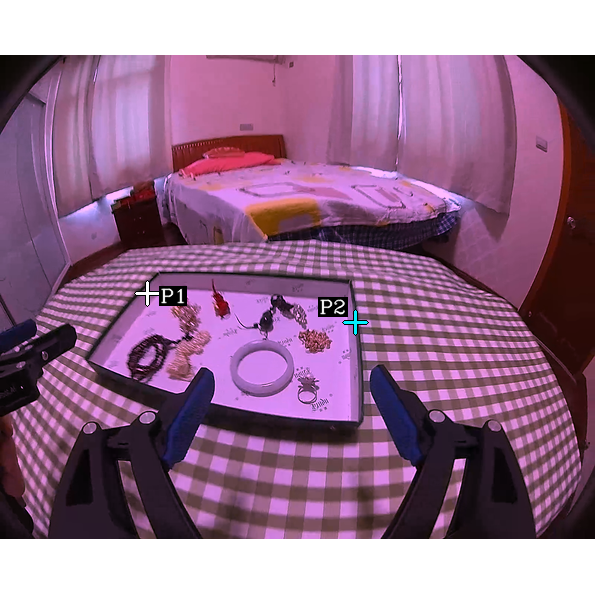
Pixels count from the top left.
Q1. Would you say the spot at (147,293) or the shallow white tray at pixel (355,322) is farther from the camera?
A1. The spot at (147,293).

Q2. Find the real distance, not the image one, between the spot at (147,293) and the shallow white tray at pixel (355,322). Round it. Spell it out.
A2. Thirty-three centimetres.

